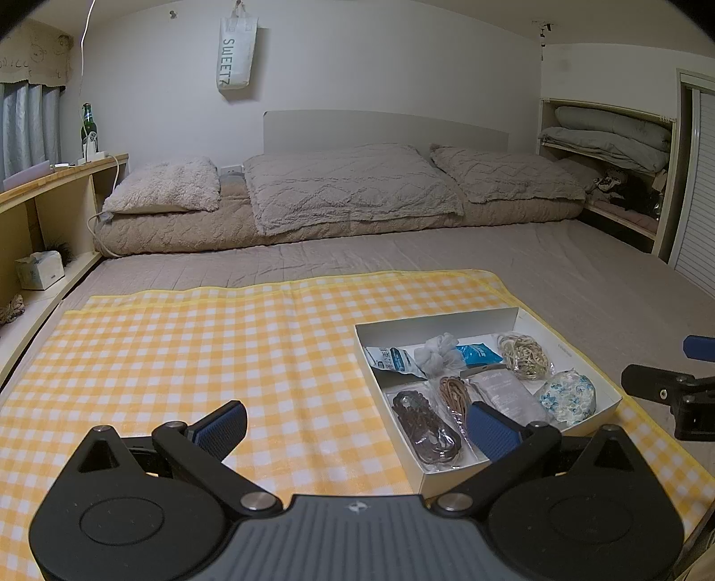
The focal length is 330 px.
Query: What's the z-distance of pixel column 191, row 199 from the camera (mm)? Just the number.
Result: 860
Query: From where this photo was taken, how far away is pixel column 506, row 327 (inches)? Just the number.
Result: 22.3
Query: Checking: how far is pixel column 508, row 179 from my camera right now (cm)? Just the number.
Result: 114.2
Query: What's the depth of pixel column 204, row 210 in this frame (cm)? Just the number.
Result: 89.2
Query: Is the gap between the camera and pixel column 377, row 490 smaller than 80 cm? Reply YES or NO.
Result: YES.
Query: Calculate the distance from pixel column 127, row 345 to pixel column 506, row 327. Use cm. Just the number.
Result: 68.1
